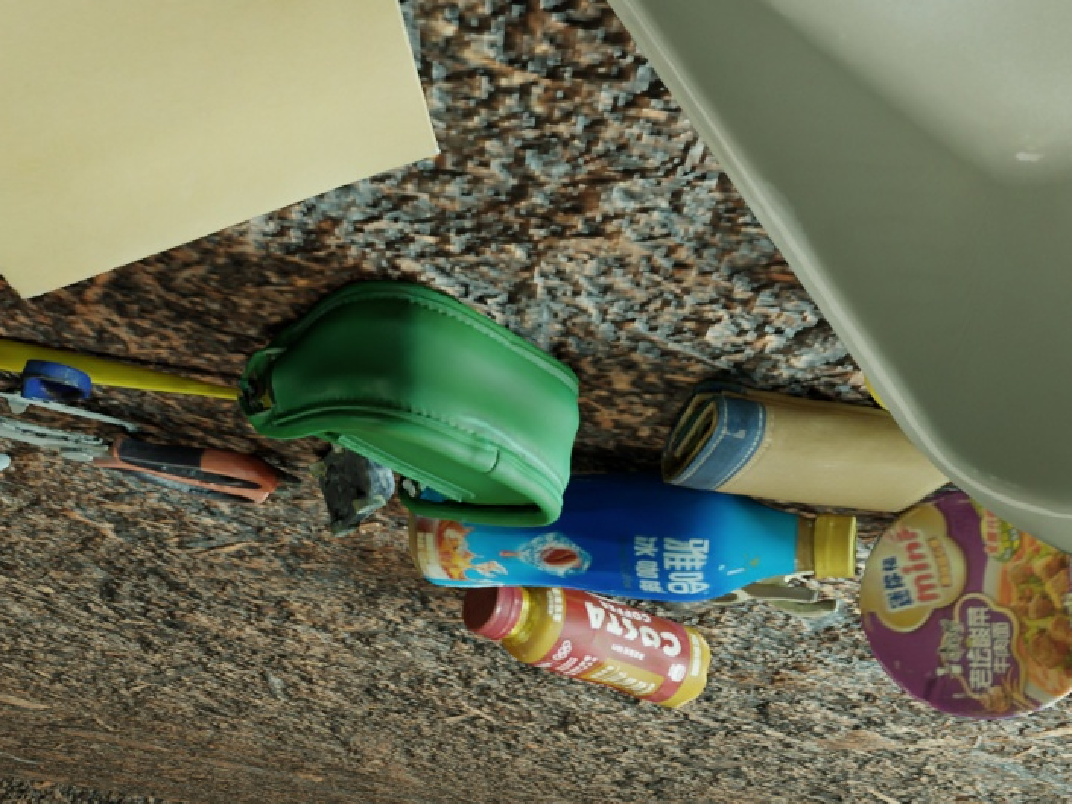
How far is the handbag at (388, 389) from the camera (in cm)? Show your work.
Opposite edges: (252, 355), (560, 514)
Physical size ≈ 15.2 cm
Apparent size = √((560 - 252)² + (514 - 355)²) = 347 px
Focal length ≈ 1400 px
Depth = focal length × physical size / apparent size = 1400 × 15.2 / 347 = 61.3 cm
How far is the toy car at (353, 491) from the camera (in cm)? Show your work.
Opposite edges: (329, 527), (393, 472)
Physical size ≈ 4.5 cm
Apparent size = √((393 - 329)² + (527 - 472)²) = 84 px
Depth = focal length × physical size / apparent size = 1400 × 4.5 / 84 = 75.0 cm
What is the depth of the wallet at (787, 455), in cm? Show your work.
Opposite edges: (670, 436), (948, 479)
Physical size ≈ 12.6 cm
Apparent size = √((948 - 670)² + (479 - 436)²) = 281 px
Depth = focal length × physical size / apparent size = 1400 × 12.6 / 281 = 62.8 cm
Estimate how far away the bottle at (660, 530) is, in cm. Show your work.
Opposite edges: (409, 522), (855, 553)
Physical size ≈ 22.3 cm
Apparent size = √((855 - 409)² + (553 - 522)²) = 447 px
Depth = focal length × physical size / apparent size = 1400 × 22.3 / 447 = 69.8 cm
